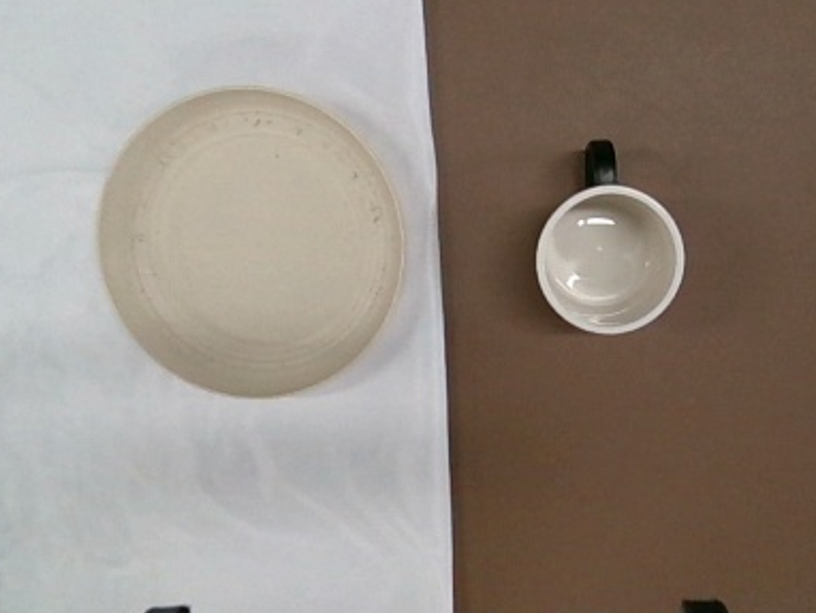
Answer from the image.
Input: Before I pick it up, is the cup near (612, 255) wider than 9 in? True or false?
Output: false
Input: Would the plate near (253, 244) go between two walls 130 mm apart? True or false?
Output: false
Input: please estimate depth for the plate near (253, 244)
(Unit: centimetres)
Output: 61.7 cm
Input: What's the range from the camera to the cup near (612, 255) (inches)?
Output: 23.9 in
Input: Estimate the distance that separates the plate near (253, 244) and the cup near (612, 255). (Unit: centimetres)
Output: 26.6 cm
